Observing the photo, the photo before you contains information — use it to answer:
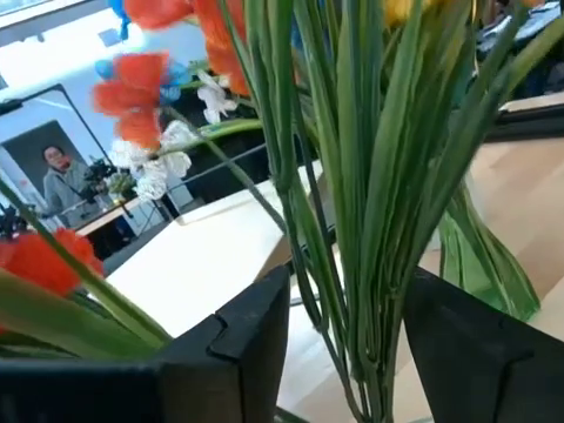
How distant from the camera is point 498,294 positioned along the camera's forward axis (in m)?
0.26

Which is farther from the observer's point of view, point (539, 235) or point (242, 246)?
point (539, 235)

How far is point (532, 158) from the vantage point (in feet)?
1.55

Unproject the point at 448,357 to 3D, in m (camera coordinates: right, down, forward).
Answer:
(0.034, 0.030, 0.075)

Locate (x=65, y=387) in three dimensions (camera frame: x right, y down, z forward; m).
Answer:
(-0.021, 0.017, 0.038)

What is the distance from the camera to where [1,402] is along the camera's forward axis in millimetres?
39

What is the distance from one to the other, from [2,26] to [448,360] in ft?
12.34

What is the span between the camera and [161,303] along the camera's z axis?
22.6 cm

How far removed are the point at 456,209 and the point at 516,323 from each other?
0.21 meters

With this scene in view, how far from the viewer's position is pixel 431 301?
0.268ft

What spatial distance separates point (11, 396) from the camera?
3.9cm

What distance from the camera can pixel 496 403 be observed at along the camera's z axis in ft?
0.19

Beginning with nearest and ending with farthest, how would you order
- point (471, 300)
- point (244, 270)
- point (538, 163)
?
1. point (471, 300)
2. point (244, 270)
3. point (538, 163)

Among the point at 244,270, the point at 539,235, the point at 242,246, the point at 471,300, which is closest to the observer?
the point at 471,300

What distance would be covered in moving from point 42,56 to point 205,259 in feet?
11.52

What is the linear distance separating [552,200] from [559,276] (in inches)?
4.99

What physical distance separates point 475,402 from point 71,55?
12.106 feet

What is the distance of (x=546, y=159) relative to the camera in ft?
1.48

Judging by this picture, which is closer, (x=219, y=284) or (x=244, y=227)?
(x=219, y=284)

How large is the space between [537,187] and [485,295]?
21.9cm

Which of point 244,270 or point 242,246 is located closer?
point 244,270

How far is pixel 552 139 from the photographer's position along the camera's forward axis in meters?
0.49

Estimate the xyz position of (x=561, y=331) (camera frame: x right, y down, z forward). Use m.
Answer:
(0.187, 0.081, 0.240)
